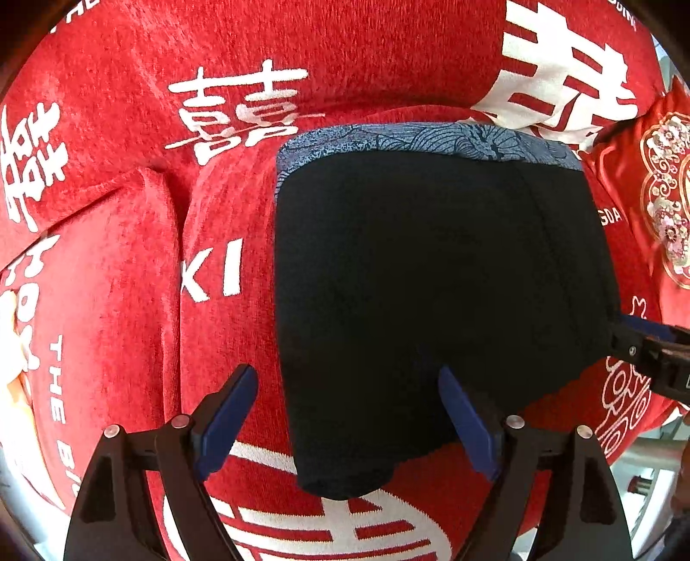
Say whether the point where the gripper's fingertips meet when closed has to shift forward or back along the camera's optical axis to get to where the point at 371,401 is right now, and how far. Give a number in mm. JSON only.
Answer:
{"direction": "back", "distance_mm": 27}

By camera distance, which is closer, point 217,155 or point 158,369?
point 158,369

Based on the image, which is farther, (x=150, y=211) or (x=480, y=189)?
(x=150, y=211)

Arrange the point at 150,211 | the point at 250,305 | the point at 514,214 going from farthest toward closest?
the point at 150,211
the point at 250,305
the point at 514,214

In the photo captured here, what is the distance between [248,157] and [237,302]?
0.547 feet

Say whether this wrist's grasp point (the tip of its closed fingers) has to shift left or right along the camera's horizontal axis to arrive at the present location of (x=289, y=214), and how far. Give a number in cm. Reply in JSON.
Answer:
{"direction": "left", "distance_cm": 3.1}

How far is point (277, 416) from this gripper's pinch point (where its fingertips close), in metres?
0.070

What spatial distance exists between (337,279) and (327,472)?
85 mm

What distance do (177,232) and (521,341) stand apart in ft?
0.986

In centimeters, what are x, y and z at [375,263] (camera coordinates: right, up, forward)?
(1.3, 1.4, 11.9)

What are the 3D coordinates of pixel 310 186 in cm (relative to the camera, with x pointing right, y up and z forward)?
(-2.0, 5.8, 13.5)

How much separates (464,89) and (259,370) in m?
0.343

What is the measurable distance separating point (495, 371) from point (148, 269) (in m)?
0.296

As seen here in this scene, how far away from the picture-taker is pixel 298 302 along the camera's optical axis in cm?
12.1

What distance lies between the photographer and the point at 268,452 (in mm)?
151

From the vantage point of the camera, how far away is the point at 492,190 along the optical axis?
0.441 feet

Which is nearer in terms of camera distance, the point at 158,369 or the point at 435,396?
the point at 435,396

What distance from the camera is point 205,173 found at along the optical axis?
257 millimetres

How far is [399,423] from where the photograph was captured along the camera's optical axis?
10.2 cm

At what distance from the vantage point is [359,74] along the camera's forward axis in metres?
0.191

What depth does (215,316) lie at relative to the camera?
19.1 cm

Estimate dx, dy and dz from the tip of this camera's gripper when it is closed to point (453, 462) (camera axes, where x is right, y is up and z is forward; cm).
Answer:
(7.2, -7.8, 1.1)

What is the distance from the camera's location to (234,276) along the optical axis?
0.196m

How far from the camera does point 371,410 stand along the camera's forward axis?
4.04 inches

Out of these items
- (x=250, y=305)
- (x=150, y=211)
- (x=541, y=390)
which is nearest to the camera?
(x=541, y=390)

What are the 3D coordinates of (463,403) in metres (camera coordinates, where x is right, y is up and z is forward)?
(0.043, -0.040, 0.084)
